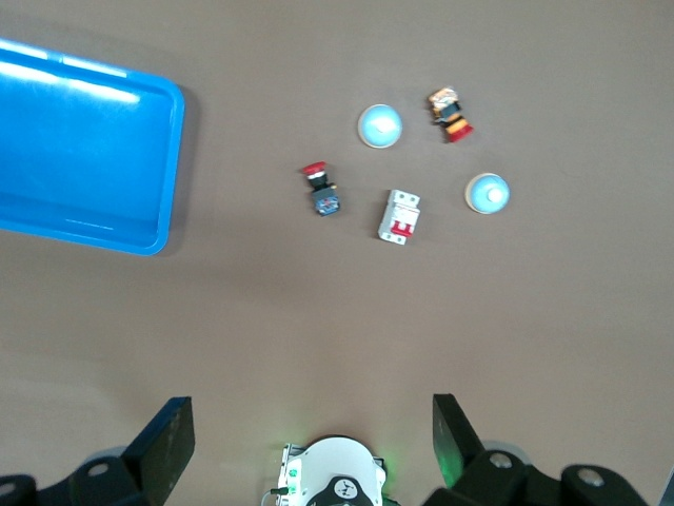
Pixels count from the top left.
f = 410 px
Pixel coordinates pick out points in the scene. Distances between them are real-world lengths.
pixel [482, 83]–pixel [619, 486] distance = 63.3 cm
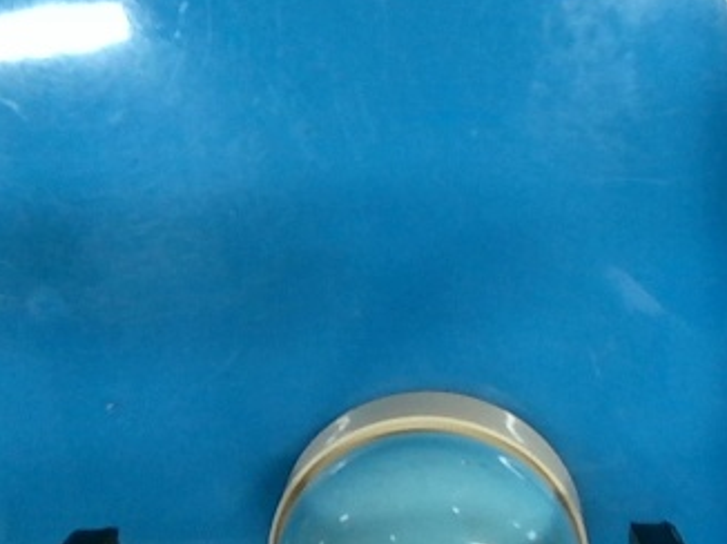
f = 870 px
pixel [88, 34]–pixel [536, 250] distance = 9.7 cm
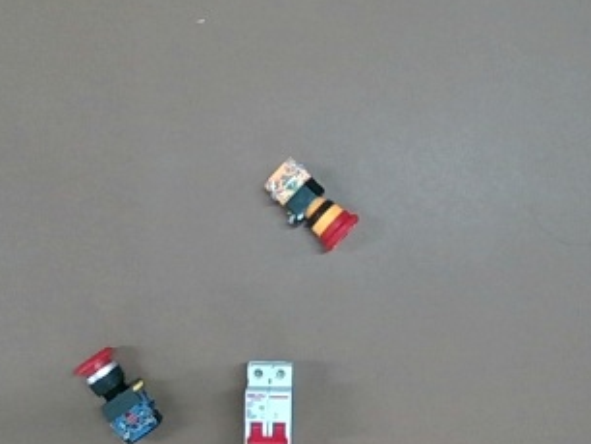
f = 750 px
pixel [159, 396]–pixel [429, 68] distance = 35.9 cm
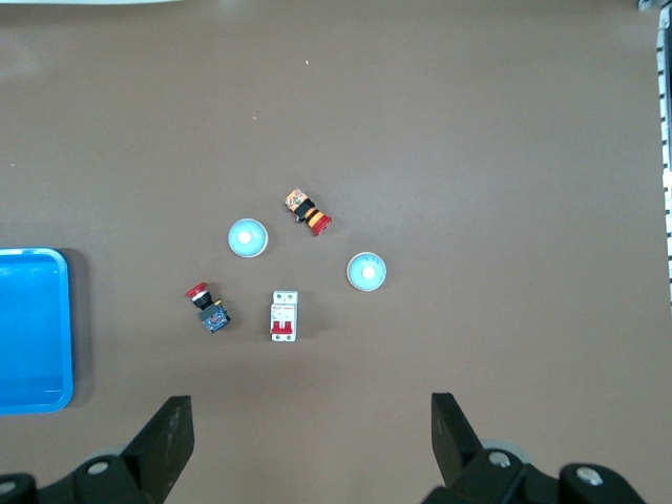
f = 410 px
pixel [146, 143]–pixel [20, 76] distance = 23.0 cm
